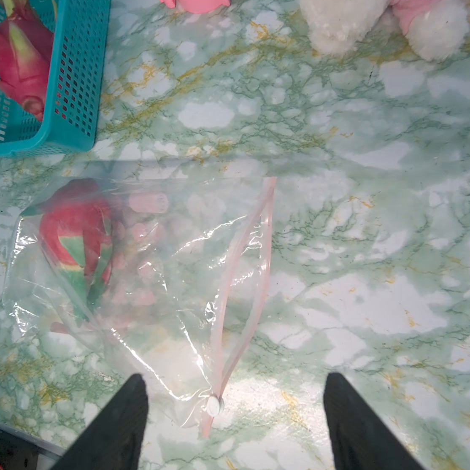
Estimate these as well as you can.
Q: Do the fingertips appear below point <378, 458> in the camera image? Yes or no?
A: No.
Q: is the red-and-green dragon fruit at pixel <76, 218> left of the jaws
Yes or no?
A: Yes
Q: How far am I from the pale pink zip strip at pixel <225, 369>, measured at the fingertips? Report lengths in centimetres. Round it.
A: 24 cm away.
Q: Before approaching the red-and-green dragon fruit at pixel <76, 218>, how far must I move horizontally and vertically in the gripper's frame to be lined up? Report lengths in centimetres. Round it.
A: Shift 20 cm to the left and 6 cm down.
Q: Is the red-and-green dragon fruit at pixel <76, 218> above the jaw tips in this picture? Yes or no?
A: Yes.
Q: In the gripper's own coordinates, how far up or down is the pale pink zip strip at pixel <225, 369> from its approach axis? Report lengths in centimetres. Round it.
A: The TCP, moving up or down in the tool frame to center on the pale pink zip strip at pixel <225, 369>, needs to go 18 cm down.
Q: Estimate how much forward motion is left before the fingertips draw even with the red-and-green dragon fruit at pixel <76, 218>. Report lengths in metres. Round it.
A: 0.26 m or so.
